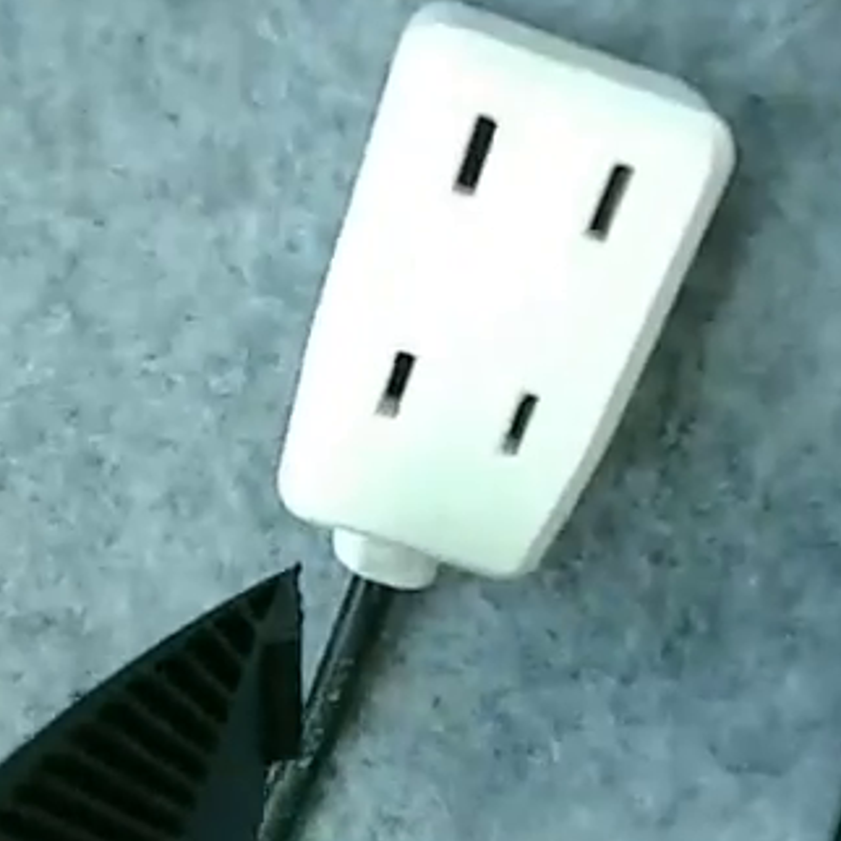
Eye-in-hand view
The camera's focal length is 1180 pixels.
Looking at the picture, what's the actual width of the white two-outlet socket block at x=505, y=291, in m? approx. 0.031 m
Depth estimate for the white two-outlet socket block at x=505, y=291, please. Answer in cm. approx. 11.0 cm
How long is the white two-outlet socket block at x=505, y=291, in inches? approx. 2.4 in
